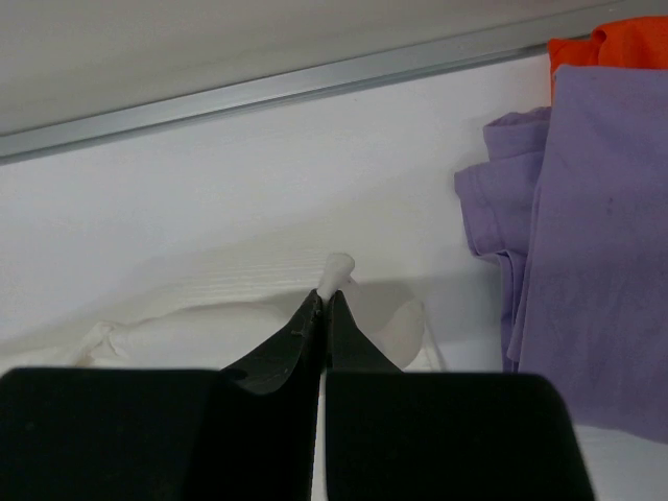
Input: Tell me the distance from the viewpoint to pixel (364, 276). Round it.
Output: Approximately 0.30 m.
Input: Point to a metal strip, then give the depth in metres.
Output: (261, 89), 0.35 m
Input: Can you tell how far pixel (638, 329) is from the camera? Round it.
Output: The camera is 0.22 m from pixel (638, 329).
